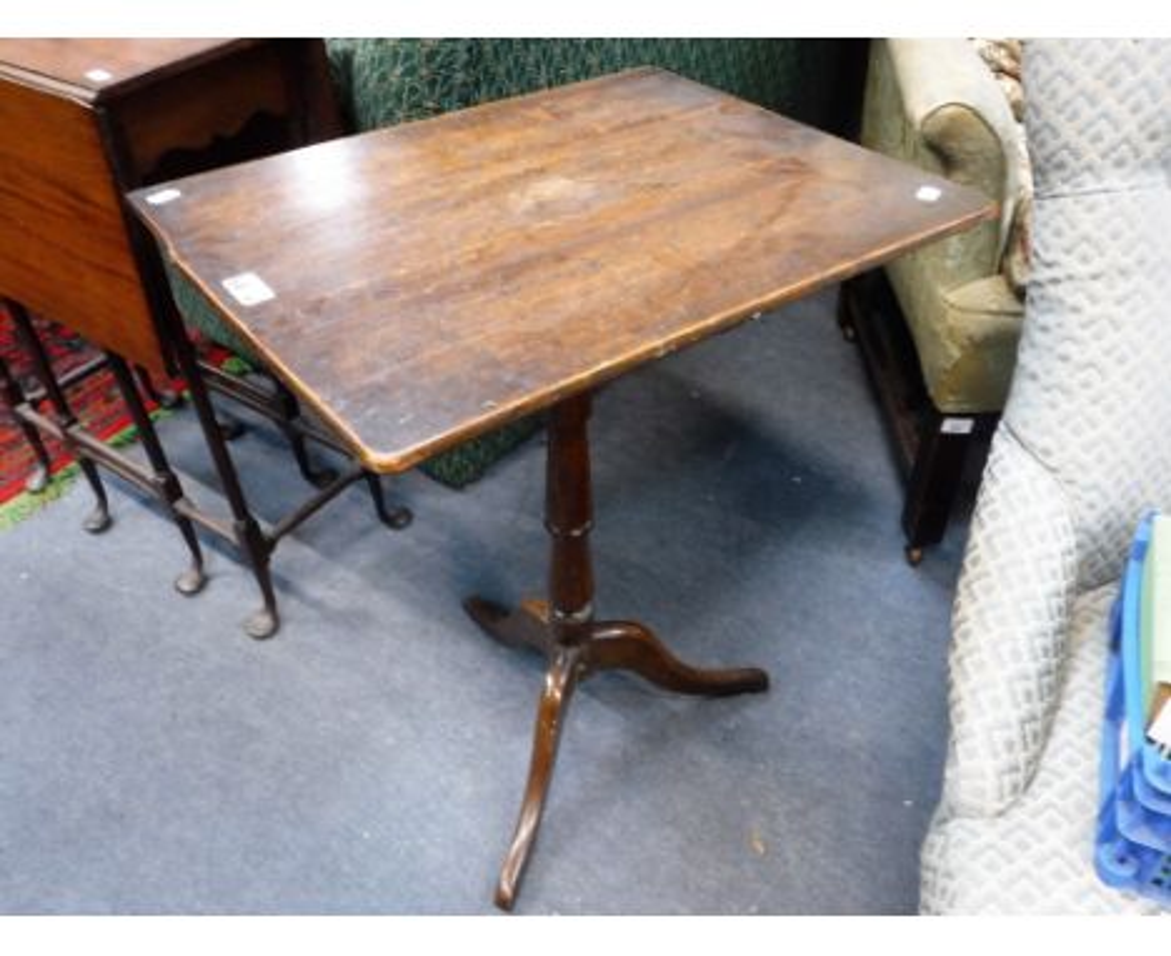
- true width of the oak tripod table: 67 centimetres.
- estimated depth of the floral upholstered armchair seen at (954, 271): 171 centimetres.
- the oak tripod table depth value: 121 centimetres.
